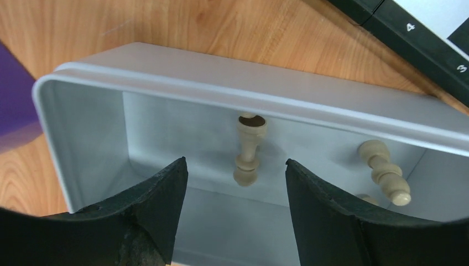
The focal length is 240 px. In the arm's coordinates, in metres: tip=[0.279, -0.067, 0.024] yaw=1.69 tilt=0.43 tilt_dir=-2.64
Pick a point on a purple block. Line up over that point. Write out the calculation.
Purple block: at (20, 127)
Going straight down, the gripper lands at: (237, 160)
Offset right in the image ≈ -0.129 m
Offset up in the image ≈ 0.021 m
Image right, in the arm's axes = (cos(yaw), sin(yaw)) = (cos(1.69), sin(1.69)) = (-0.119, 0.993)
Image up, in the arm's axes = (-sin(yaw), cos(yaw)) = (-0.993, -0.119)
Move = offset right × image right + offset up × image up = -0.129 × (-0.119, 0.993) + 0.021 × (-0.993, -0.119) = (-0.006, -0.131) m
Goal = tip + move = (0.279, -0.067) + (-0.006, -0.131) = (0.273, -0.198) m
Distance to move = √((-0.006)² + (-0.131)²) = 0.131 m
Already lined up (within 0.02 m)? 0.131 ≥ 0.02, so no
